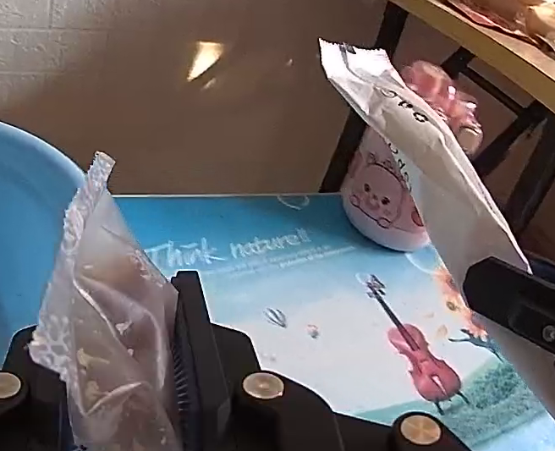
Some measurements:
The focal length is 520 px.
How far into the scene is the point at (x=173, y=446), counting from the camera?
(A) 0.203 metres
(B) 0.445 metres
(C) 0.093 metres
(C)
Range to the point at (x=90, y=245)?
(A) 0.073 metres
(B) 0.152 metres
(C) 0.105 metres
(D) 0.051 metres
(C)
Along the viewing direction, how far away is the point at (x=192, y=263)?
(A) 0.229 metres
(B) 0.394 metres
(B)
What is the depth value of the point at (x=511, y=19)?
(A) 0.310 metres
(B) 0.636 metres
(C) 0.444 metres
(B)
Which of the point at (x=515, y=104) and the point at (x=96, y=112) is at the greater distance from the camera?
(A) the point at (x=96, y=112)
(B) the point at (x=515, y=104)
(A)
